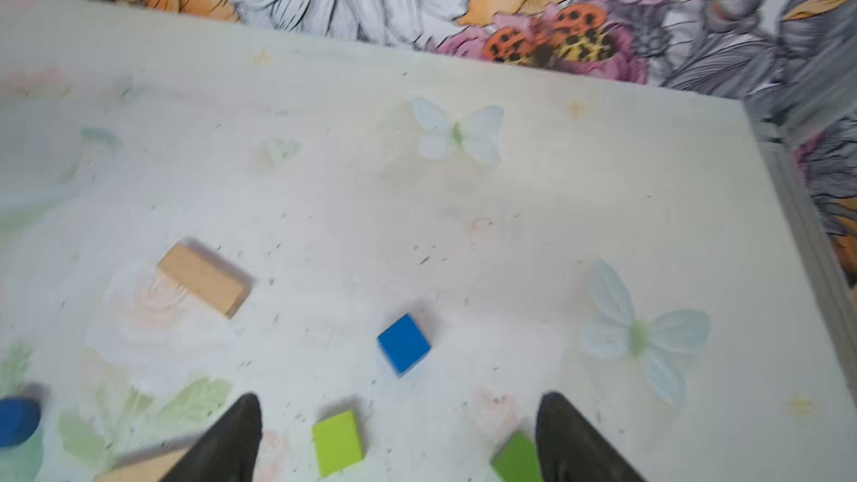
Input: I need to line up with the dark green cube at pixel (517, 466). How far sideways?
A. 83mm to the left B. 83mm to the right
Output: B
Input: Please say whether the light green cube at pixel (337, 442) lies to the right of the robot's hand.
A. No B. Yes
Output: A
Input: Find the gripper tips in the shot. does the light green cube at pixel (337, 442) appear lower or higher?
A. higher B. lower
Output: B
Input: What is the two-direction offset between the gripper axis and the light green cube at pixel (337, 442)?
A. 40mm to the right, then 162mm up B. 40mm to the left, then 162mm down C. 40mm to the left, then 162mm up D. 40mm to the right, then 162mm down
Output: B
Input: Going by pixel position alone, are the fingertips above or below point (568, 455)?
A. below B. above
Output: B
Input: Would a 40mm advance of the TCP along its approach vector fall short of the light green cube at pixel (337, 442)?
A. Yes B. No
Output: A
